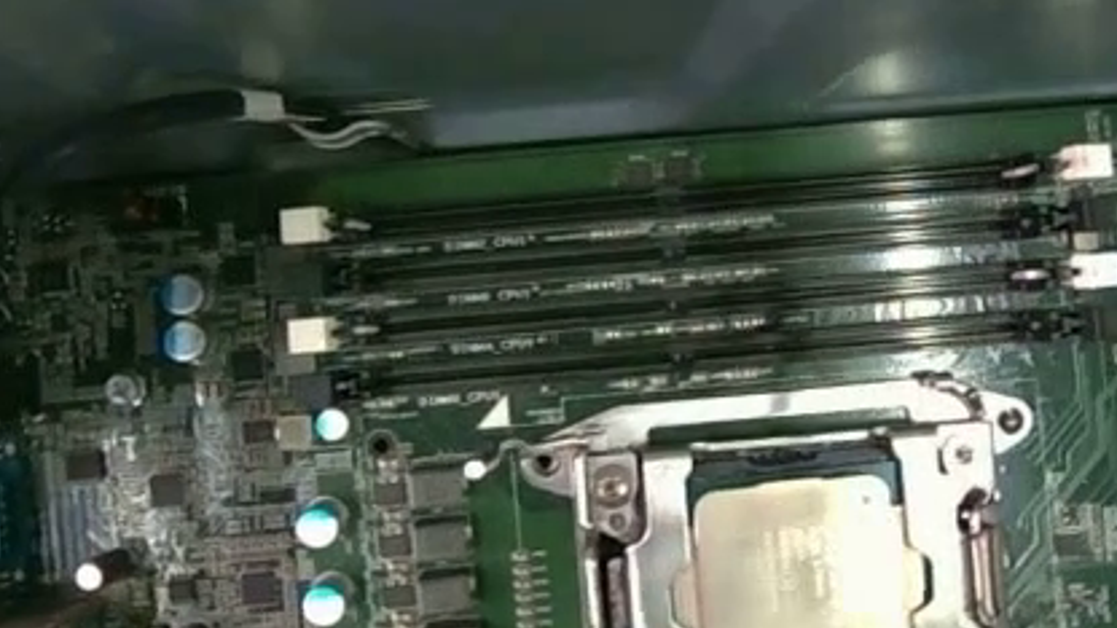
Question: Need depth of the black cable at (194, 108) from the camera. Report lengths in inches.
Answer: 6.3

